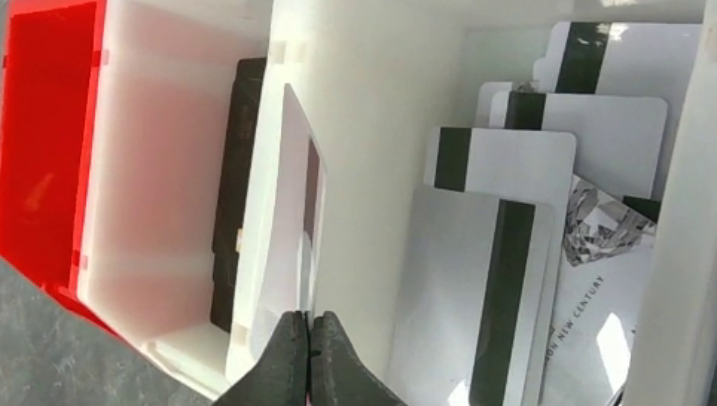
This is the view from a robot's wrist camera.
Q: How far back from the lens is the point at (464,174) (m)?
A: 0.219m
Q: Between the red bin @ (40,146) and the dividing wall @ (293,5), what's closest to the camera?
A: The dividing wall
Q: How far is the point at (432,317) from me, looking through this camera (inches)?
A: 8.9in
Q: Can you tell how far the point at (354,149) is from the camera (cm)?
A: 20.8cm
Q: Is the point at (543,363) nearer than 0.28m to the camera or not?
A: Yes
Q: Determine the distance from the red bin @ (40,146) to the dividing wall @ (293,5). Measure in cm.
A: 23.8cm
